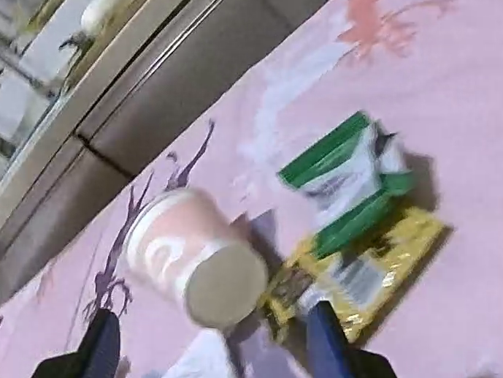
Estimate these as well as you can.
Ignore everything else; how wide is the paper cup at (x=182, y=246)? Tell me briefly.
Roughly 5.5 centimeters.
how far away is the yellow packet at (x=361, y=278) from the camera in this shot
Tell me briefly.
Maybe 20.6 centimeters.
